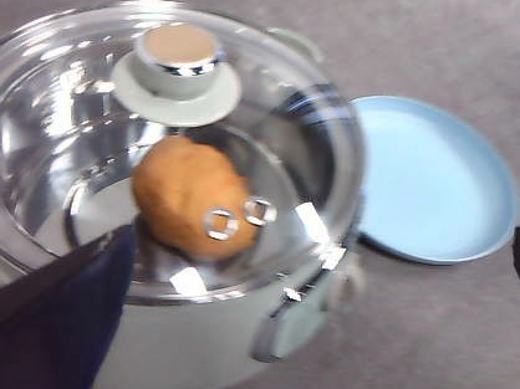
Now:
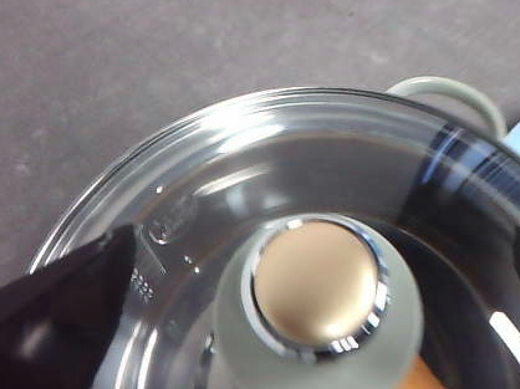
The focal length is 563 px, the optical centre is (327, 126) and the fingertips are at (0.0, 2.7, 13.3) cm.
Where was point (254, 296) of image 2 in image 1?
[143, 44]
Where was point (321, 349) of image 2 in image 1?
[172, 69]
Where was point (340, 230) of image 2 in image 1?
[199, 33]
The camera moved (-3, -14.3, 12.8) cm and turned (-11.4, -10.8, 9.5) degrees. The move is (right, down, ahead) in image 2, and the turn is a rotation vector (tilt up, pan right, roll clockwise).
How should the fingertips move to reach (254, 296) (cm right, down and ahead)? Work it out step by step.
In image 1: (143, 44)
Lens distortion: small
Corrected for the turn = (143, 44) rotated by (11.4, 10.8, -9.5) degrees = (229, -45)
Disparity in y = -45 − 296 = -341 px
Pixels from centre = -45 − 126 = -171 px
Depth = (focal length × move down − pixels from centre × move ahead) / disparity = (563 × (-14.3) − (-171) × 12.8) / (-341) = (-8050.9 − (-2188.8)) / (-341) = -5862.1 / (-341) = 17.2 cm
Right of the camera = (x − centre x) × depth / focal length = (254 − 327) × 17.2 / 563 = -2.2 cm
Down from the camera = (y − centre y) × depth / focal length = (296 − 126) × 17.2 / 563 = 5.2 cm
Offset = (right, down, depth) − fingertips = (-2.2, 5.2, 17.2) − (0.0, 2.7, 13.3) = (-2.2, 2.5, 3.9) cm
Between the fingers? no
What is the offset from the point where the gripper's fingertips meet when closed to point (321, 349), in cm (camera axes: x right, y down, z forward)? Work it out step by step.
In image 1: (172, 69)
Lens distortion: small
Corrected for the turn = (172, 69) rotated by (11.4, 10.8, -9.5) degrees = (262, -26)
Disparity in y = -26 − 349 = -375 px
Pixels from centre = -26 − 126 = -152 px
Depth = (focal length × move down − pixels from centre × move ahead) / disparity = (563 × (-14.3) − (-152) × 12.8) / (-375) = (-8050.9 − (-1945.6)) / (-375) = -6105.3 / (-375) = 16.3 cm
Right of the camera = (x − centre x) × depth / focal length = (321 − 327) × 16.3 / 563 = -0.2 cm
Down from the camera = (y − centre y) × depth / focal length = (349 − 126) × 16.3 / 563 = 6.5 cm
Offset = (right, down, depth) − fingertips = (-0.2, 6.5, 16.3) − (0.0, 2.7, 13.3) = (-0.2, 3.8, 3.0) cm
Between the fingers? no
